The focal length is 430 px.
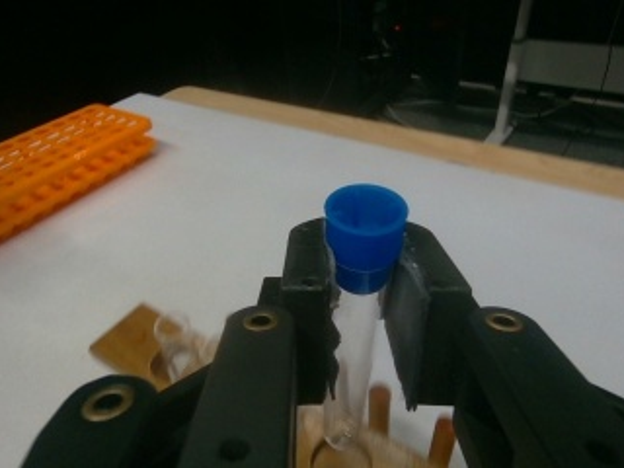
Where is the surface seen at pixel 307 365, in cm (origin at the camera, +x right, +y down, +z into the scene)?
(-0.1, 2.5, 8.0)

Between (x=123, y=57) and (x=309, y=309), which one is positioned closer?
(x=309, y=309)

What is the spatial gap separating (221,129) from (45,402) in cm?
40.3

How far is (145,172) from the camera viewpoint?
1.696ft

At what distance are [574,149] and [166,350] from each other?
186.0 centimetres

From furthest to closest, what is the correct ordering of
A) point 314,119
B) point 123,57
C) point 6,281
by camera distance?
point 123,57
point 314,119
point 6,281

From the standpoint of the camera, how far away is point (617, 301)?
1.007ft

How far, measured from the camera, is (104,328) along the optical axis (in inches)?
13.00

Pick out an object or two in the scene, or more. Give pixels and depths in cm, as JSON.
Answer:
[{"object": "blue-capped tube", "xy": [361, 293], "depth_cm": 9.3}]

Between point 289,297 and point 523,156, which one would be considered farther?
point 523,156

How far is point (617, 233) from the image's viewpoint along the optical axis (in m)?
0.363

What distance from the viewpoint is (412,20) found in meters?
2.005

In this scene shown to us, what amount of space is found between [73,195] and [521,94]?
6.877 feet

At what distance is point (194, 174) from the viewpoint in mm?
502

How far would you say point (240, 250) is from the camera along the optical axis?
1.276 feet

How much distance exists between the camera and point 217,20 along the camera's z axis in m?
1.615

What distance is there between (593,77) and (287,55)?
1.106 m

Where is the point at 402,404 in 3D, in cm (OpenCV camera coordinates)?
(5.6, 10.6, 26.2)
